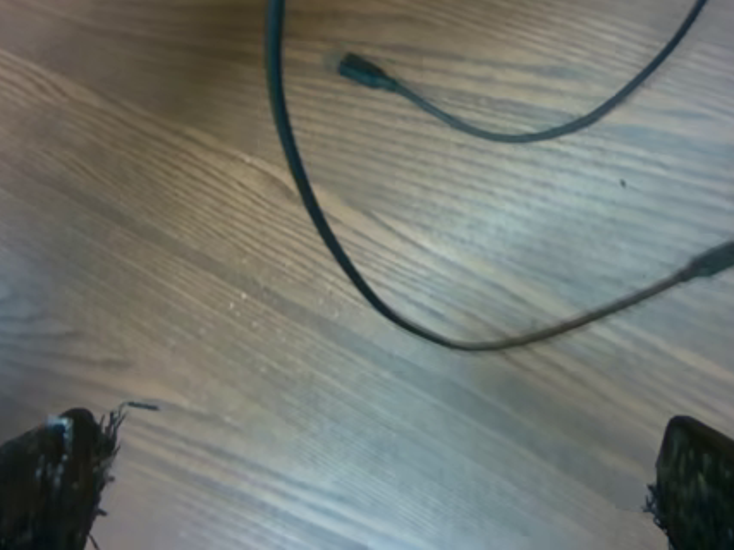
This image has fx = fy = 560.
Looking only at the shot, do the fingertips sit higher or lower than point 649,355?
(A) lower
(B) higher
A
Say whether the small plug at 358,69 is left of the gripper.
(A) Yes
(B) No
A
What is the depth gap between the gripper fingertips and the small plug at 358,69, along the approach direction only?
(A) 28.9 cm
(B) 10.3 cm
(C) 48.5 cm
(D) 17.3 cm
A
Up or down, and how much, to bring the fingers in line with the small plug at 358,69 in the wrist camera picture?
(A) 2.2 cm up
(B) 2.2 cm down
A
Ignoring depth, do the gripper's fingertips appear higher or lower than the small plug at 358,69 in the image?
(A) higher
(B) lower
B
